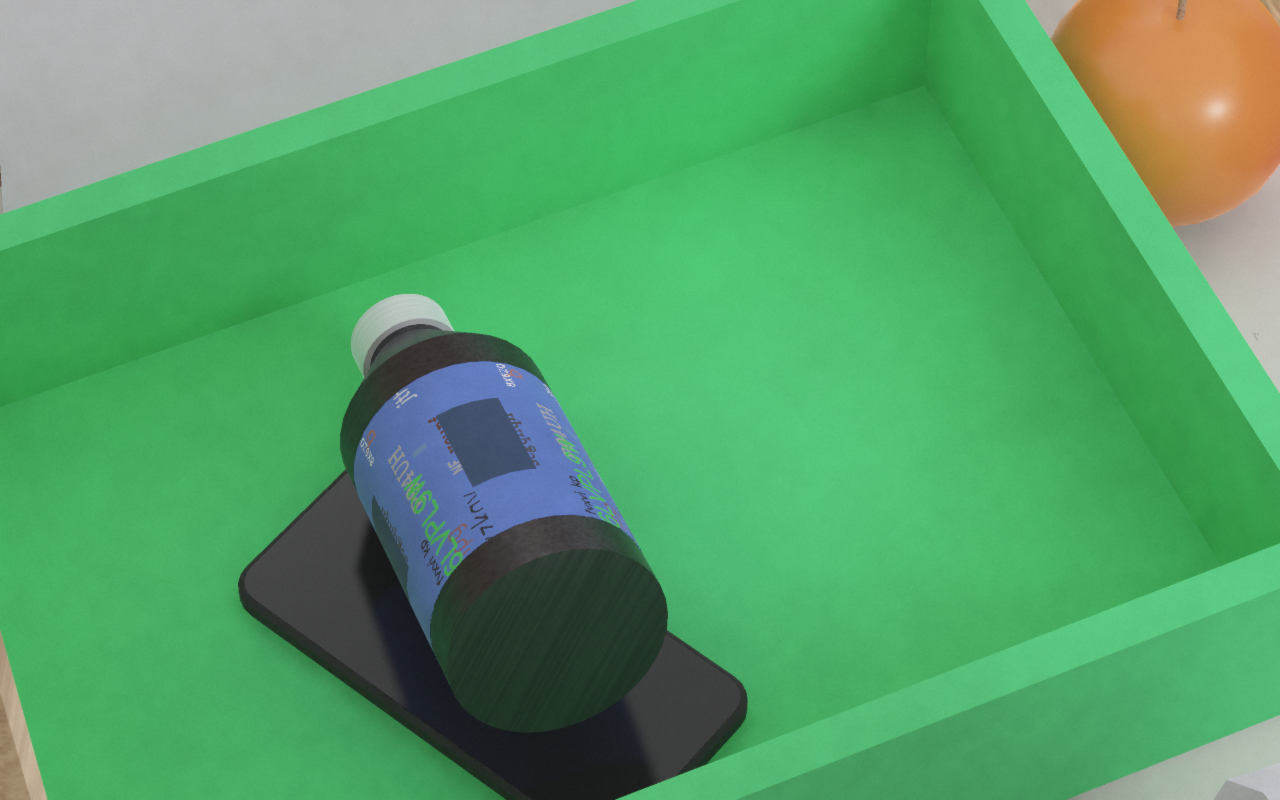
Seen from the camera, the bottle at [496, 522] lies at a depth of 102.5 centimeters.
Seen from the camera, the surface at [578, 766] lies at a depth of 107.6 centimeters.
Seen from the camera, the surface at [185, 17] lies at a depth of 124.9 centimeters.
